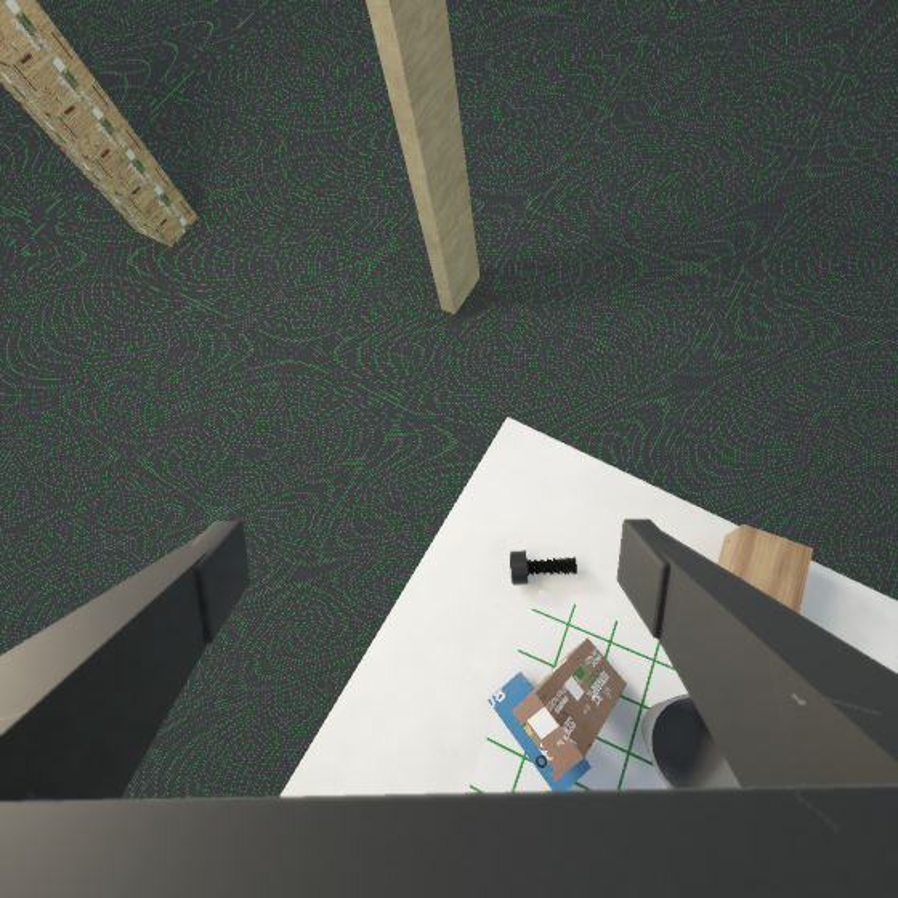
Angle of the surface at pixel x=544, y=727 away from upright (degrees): 60°
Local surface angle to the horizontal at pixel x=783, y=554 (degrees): 0°
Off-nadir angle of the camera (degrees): 23°
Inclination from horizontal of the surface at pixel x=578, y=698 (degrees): 60°
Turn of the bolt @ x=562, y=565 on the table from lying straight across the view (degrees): 1°
